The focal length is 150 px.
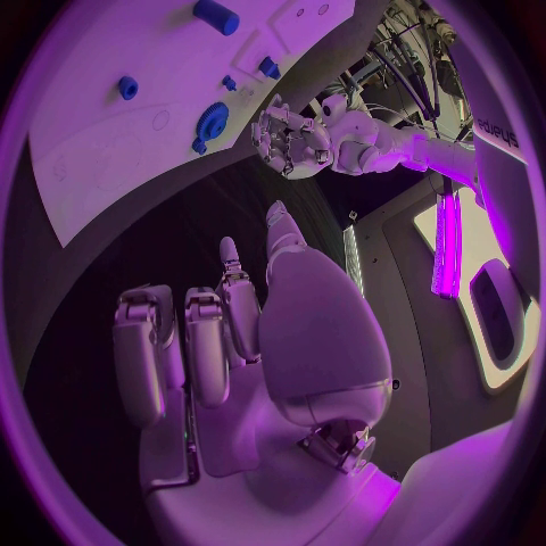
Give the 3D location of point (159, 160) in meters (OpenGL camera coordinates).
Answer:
(-0.162, 0.133, -0.171)

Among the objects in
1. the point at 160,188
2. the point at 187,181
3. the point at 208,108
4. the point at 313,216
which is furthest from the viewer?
the point at 313,216

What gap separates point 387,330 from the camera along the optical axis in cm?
146.9

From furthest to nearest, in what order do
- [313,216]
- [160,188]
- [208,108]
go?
[313,216] → [160,188] → [208,108]

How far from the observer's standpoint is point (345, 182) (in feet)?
7.264

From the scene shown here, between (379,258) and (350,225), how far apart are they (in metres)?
0.939

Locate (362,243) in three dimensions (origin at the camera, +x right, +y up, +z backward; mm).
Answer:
(1592, 392, -2311)

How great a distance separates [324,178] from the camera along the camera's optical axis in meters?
2.210

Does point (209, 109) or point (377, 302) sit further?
point (377, 302)

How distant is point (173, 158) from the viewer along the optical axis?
195 millimetres

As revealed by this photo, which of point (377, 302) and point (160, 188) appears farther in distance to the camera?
point (377, 302)

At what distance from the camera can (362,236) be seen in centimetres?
238.4

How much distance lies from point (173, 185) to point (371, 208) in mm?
3134

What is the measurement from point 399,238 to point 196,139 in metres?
2.700

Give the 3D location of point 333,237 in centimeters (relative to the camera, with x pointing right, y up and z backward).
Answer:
(99.3, 43.5, -219.4)

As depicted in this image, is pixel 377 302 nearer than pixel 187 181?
No

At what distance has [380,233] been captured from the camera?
212.3cm

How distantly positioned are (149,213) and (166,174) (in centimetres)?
7.6

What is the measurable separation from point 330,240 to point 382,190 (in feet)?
4.889

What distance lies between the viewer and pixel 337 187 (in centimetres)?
227.8

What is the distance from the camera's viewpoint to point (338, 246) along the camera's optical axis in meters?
2.310

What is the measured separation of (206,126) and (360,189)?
2838 mm

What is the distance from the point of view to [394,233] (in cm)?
193.5
